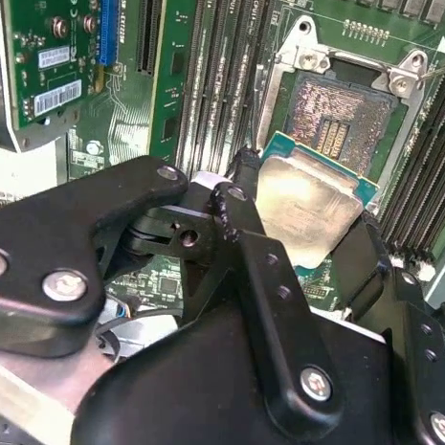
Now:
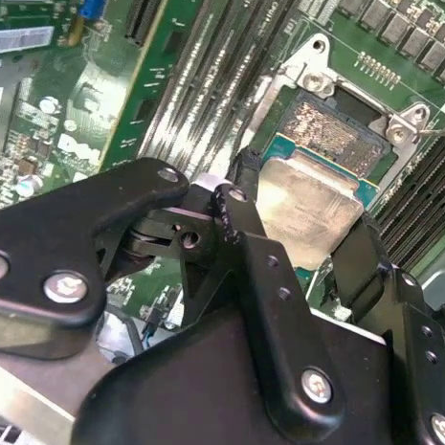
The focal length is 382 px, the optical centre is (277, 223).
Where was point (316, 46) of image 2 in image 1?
[302, 28]
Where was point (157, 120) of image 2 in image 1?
[182, 135]
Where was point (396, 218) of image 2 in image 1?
[423, 166]
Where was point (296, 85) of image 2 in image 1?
[294, 68]
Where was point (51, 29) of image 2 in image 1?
[80, 81]
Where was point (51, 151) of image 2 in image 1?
hidden
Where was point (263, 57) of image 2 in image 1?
[258, 52]
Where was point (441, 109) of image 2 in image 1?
[438, 49]
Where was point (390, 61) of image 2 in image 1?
[375, 20]
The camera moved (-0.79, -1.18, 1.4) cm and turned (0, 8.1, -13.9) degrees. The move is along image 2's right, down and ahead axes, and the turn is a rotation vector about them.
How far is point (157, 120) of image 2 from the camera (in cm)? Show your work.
In image 1: (182, 135)
Lens distortion: small
With the camera's turn undone = (182, 135) rotated by (0, -8.1, 13.9) degrees = (148, 103)
Parallax in y = 103 − 120 = -17 px
Pixels from centre = 103 − 223 = -120 px
Depth = (focal length × move down − pixels from centre × move ahead) / parallax = (382 × (-1.18) − (-120) × 1.4) / (-17) = (-450.76 − (-168)) / (-17) = -282.76 / (-17) = 16.6 cm
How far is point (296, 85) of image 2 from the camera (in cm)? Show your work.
In image 1: (294, 68)
Lens distortion: small
With the camera's turn undone = (294, 68) rotated by (0, -8.1, 13.9) degrees = (277, 71)
Parallax in x = 277 − 296 = -19 px
Pixels from centre = 277 − 277 = 0 px
Depth = (focal length × move right − pixels from centre × move ahead) / parallax = (382 × (-0.79) − 0 × 1.4) / (-19) = (-301.78 − 0) / (-19) = -301.78 / (-19) = 15.9 cm
